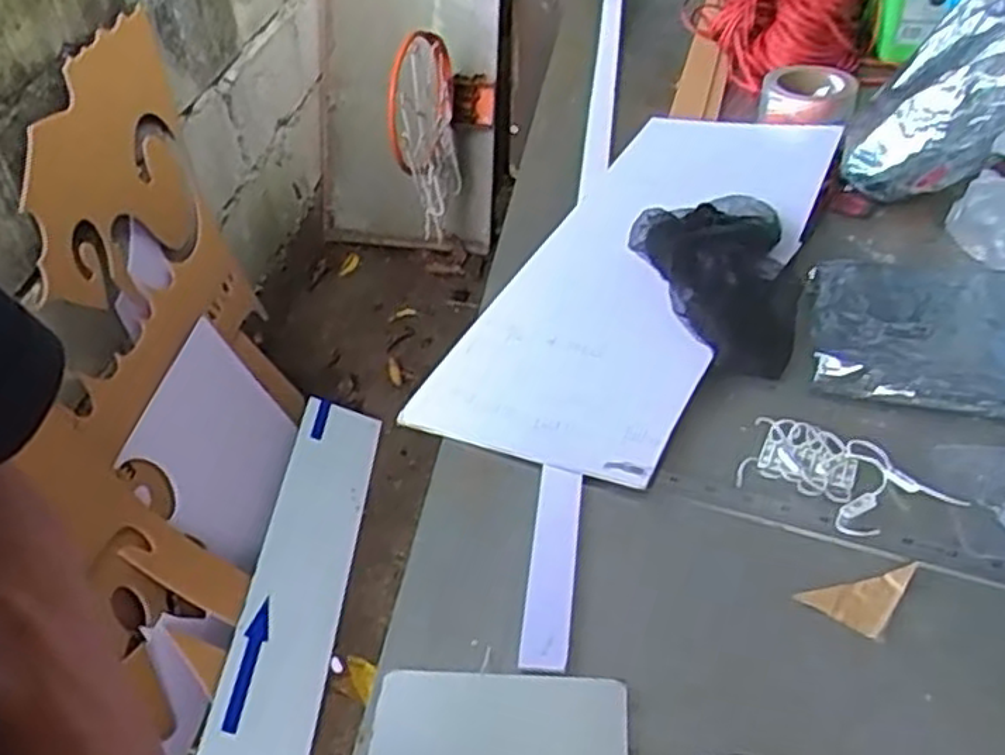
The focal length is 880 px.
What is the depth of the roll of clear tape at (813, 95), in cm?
101.3
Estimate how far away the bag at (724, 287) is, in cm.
74.7
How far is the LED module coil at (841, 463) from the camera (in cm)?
58.9
